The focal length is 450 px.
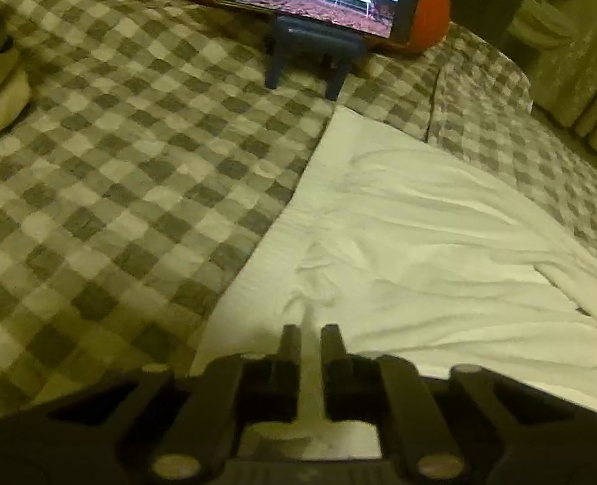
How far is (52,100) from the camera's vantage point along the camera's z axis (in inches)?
10.36

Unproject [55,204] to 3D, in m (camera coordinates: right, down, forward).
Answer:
(-0.126, -0.019, 0.211)

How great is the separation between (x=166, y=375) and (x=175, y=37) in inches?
12.09

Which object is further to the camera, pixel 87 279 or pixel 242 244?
pixel 242 244

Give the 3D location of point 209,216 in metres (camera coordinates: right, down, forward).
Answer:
(-0.047, -0.014, 0.238)

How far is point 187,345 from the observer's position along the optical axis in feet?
0.612

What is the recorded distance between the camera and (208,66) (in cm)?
33.2

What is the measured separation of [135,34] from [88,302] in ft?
0.769

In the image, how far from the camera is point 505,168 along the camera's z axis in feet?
1.119

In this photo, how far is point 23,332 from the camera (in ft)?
0.535

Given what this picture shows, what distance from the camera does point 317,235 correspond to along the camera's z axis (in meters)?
0.236

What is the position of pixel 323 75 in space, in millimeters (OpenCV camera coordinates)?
(21, -143, 370)

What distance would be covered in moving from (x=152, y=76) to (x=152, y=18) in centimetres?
6.8

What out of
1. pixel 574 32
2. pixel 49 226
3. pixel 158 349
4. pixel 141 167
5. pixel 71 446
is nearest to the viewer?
pixel 71 446

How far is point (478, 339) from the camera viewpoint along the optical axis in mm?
216

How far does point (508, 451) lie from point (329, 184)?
0.213 m

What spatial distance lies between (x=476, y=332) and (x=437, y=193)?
3.92 inches

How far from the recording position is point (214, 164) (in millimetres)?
263

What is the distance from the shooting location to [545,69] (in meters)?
1.576

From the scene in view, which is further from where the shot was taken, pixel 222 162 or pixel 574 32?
pixel 574 32

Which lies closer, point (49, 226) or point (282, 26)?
point (49, 226)

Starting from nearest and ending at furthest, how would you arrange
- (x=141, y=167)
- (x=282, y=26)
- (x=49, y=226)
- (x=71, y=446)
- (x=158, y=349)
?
(x=71, y=446), (x=158, y=349), (x=49, y=226), (x=141, y=167), (x=282, y=26)

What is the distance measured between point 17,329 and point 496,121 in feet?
1.463
